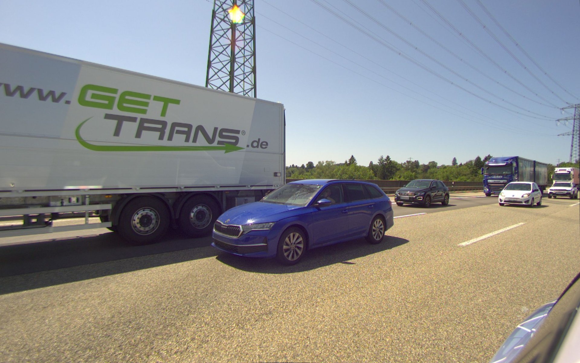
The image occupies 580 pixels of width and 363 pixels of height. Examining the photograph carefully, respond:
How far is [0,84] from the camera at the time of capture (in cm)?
503

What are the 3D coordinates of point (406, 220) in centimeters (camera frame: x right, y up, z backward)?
(432, -148, -1075)

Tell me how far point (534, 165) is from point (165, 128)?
41.1 meters

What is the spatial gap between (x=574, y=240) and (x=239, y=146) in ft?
28.9

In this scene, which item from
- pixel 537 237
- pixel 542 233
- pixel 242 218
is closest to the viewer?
pixel 242 218

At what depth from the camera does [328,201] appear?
18.4 ft

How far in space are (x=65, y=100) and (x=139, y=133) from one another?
4.48ft

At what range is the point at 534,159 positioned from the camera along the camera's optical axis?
1339 inches

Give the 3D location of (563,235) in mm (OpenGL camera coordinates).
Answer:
(7531, -1488, -8141)

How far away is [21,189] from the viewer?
5.18m

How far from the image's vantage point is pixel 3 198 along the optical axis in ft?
17.4

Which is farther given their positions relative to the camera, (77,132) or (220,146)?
(220,146)

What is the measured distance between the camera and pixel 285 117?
9.21 metres

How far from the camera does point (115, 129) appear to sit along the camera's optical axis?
6.15m

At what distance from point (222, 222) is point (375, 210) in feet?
11.4

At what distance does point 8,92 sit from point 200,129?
347cm

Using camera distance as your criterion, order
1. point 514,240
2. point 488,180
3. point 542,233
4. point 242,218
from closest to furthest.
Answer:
point 242,218
point 514,240
point 542,233
point 488,180

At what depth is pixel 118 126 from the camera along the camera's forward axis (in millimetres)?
6179

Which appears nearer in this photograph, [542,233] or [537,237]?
[537,237]

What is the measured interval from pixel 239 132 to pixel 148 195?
9.05ft

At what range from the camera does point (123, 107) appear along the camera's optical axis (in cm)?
624

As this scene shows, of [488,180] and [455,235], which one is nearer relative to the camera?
[455,235]

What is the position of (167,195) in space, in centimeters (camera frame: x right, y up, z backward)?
(-293, -41, -740)
